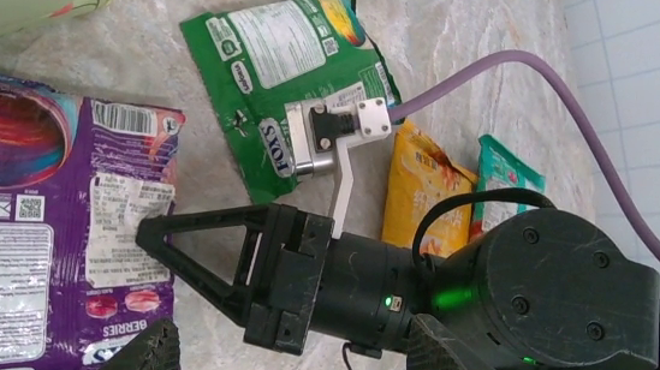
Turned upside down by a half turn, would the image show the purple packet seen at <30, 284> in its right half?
yes

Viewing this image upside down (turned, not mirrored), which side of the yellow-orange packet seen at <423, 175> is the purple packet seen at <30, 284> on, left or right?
right

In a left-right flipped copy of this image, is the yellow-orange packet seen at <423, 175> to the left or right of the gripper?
left

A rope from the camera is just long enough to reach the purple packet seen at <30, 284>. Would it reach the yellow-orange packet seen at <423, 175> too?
no

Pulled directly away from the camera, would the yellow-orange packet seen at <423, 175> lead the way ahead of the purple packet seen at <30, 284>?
yes

